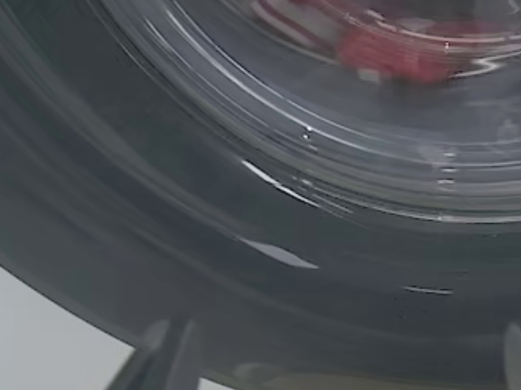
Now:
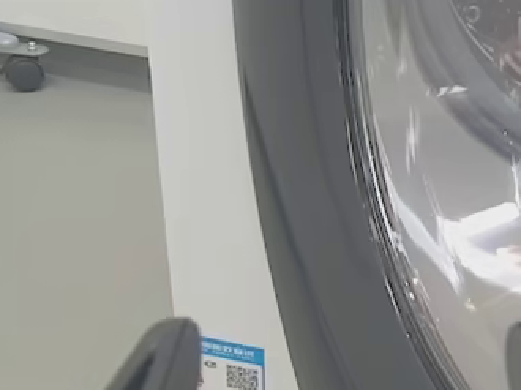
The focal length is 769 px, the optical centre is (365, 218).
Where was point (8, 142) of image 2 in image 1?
out of view
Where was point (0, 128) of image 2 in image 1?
out of view
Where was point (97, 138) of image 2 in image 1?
out of view
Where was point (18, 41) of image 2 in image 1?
out of view
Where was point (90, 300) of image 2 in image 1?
out of view
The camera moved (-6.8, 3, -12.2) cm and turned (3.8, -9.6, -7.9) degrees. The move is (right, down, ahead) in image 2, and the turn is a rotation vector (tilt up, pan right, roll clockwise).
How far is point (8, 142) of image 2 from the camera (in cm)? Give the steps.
Match in image 1: out of view, so can't triangulate
Estimated depth ≈ 97.5 cm
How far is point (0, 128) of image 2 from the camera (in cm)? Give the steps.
Match in image 1: out of view, so can't triangulate
Estimated depth ≈ 99.8 cm
